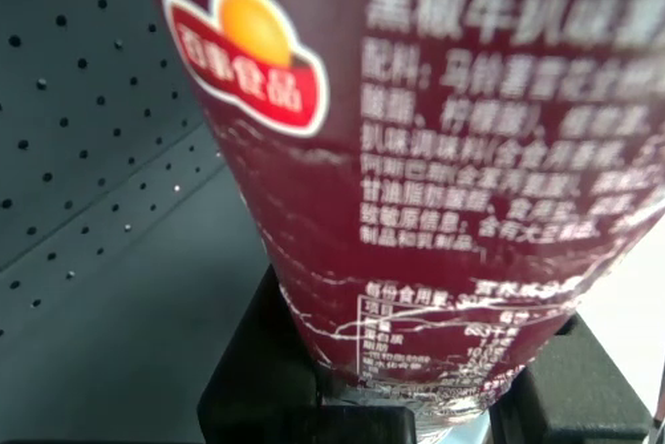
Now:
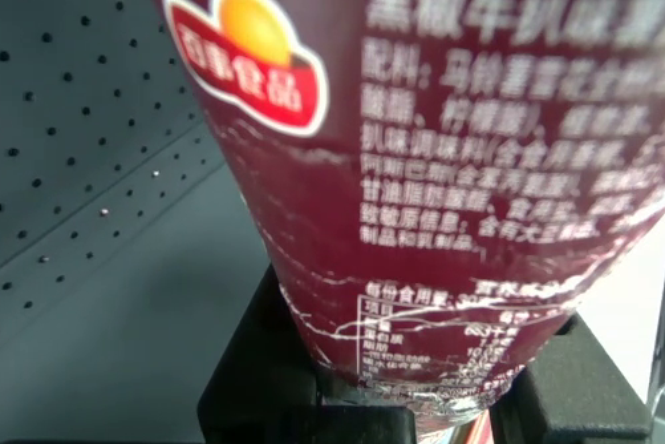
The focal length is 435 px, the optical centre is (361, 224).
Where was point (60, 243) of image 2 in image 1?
[70, 239]
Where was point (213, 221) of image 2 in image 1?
[225, 215]
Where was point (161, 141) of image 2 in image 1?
[176, 133]
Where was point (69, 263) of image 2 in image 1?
[79, 260]
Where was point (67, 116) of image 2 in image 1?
[80, 106]
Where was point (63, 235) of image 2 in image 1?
[73, 231]
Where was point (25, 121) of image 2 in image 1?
[37, 112]
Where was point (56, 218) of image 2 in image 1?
[67, 213]
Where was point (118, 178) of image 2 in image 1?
[132, 172]
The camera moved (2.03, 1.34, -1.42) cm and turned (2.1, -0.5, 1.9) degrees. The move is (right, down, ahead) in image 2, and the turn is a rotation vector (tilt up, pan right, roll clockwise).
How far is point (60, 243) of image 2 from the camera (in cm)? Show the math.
In image 1: (70, 239)
Lens distortion: small
Corrected for the turn = (70, 239) rotated by (-2.1, 0.5, -1.9) degrees = (76, 264)
Parallax in y = 264 - 243 = 21 px
Pixels from centre = 264 - 224 = 40 px
Depth = (focal length × move down - pixels from centre × move ahead) / parallax = (435 × 1.34 - 40 × (-1.42)) / 21 = (582.9 - (-56.8)) / 21 = 639.7 / 21 = 30.5 cm
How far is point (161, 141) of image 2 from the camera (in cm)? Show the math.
In image 1: (176, 133)
Lens distortion: small
Corrected for the turn = (176, 133) rotated by (-2.1, 0.5, -1.9) degrees = (179, 156)
Parallax in x = 179 - 161 = 18 px
Pixels from centre = 179 - 361 = -182 px
Depth = (focal length × move right - pixels from centre × move ahead) / parallax = (435 × 2.03 - (-182) × (-1.42)) / 18 = (883.05 - 258.44) / 18 = 624.61 / 18 = 34.7 cm
